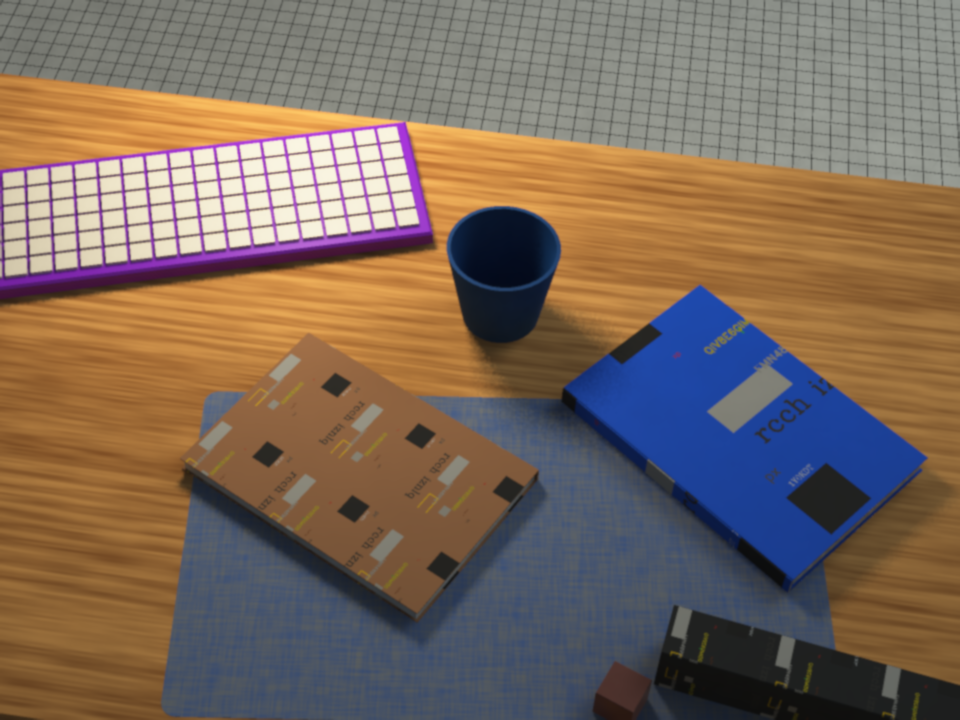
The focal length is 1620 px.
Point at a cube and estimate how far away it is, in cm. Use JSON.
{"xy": [621, 694], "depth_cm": 101.9}
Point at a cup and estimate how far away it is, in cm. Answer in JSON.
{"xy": [502, 262], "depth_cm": 124.4}
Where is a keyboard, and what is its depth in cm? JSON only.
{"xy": [208, 209], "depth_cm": 128.2}
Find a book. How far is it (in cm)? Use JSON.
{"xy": [361, 474], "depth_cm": 113.3}
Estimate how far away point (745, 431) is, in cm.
116.0
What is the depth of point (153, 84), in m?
2.301
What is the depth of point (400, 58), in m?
2.348
